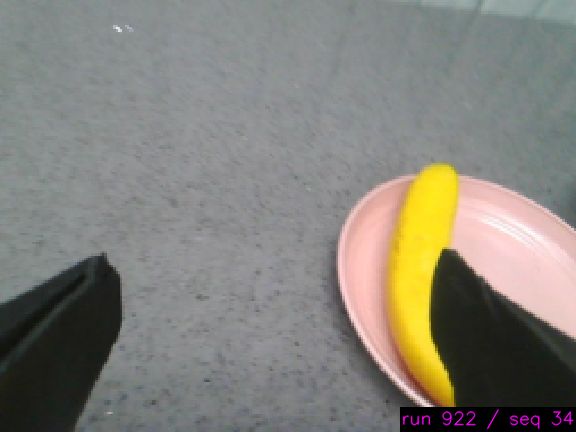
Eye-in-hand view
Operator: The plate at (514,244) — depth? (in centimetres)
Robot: 34 cm.
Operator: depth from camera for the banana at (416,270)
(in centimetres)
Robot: 27 cm.
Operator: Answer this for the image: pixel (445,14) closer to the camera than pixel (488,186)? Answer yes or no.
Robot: No.
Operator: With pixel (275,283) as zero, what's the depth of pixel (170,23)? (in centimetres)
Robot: 21 cm.
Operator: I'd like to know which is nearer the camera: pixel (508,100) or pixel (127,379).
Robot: Pixel (127,379).
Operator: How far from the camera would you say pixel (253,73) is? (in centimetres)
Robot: 46 cm.
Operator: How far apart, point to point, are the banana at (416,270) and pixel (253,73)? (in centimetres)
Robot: 28 cm.
